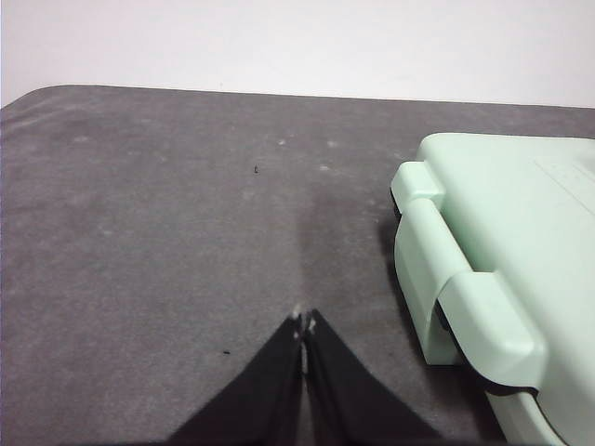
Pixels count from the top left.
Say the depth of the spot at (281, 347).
0.097 m
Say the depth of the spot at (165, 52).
0.644 m
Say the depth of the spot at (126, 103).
0.607 m
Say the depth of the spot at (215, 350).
0.253 m
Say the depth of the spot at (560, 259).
0.203 m
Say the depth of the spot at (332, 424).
0.078 m
